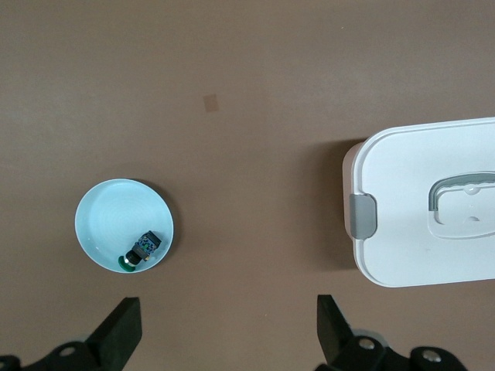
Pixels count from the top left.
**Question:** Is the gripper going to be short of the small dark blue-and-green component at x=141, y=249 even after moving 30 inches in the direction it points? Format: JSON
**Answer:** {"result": false}

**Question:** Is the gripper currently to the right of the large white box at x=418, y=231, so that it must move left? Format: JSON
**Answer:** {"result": false}

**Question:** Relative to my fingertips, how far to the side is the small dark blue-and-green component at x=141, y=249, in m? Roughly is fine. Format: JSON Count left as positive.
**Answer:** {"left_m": 0.19}

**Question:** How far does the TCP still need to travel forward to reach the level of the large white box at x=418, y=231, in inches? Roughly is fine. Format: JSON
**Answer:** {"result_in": 10}

